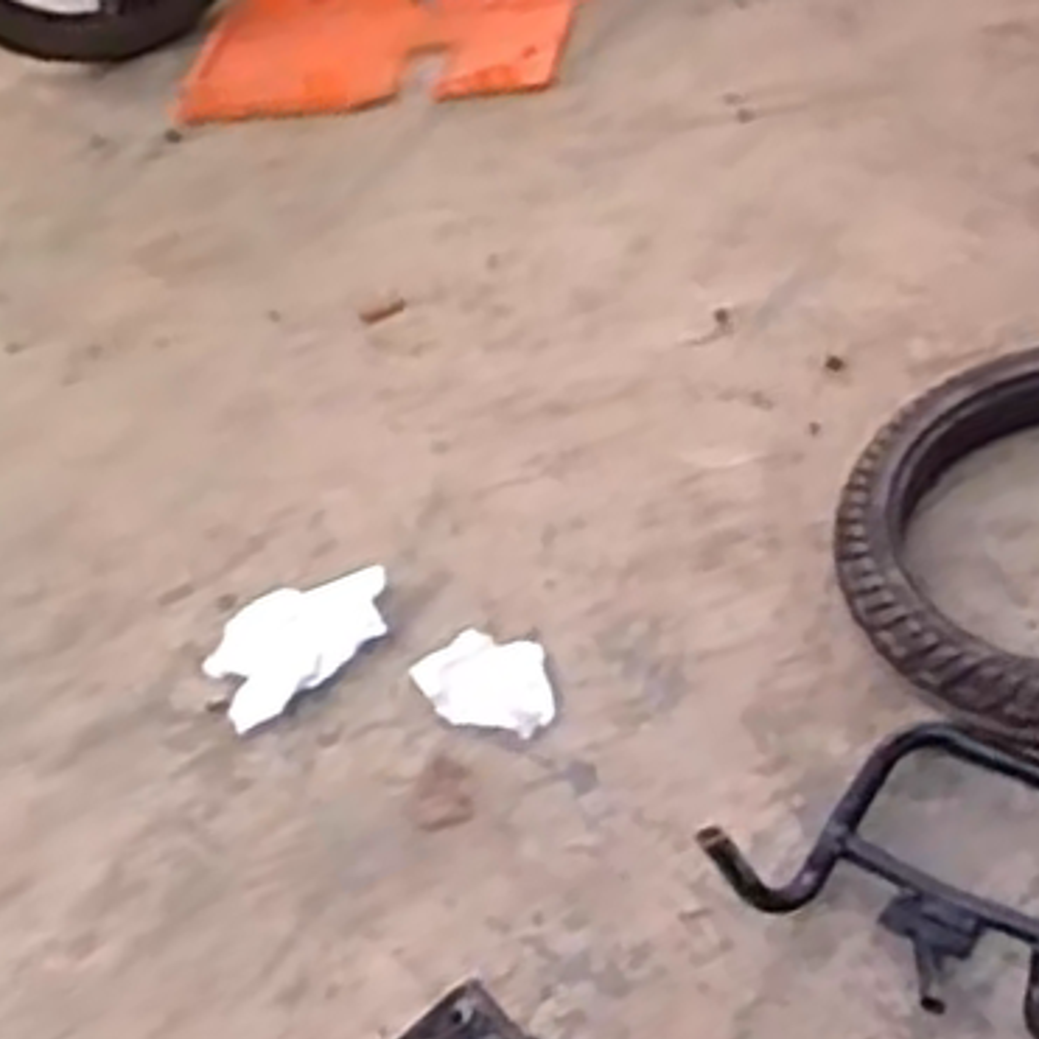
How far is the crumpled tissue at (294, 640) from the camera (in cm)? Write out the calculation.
Endpoints: (224, 678), (380, 565)
Actual span ≈ 14.2 cm
Apparent span = √((380 − 224)² + (678 − 565)²) = 193 px
Focal length ≈ 1680 px
Distance from the camera = focal length × actual span ÷ apparent span = 1680 × 14.2 ÷ 193 = 123.6 cm
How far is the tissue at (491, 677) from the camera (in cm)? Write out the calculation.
Endpoints: (408, 671), (557, 702)
Actual span ≈ 10.9 cm
Apparent span = √((557 − 408)² + (702 − 671)²) = 152 px
Distance from the camera = focal length × actual span ÷ apparent span = 1680 × 10.9 ÷ 152 = 120.5 cm
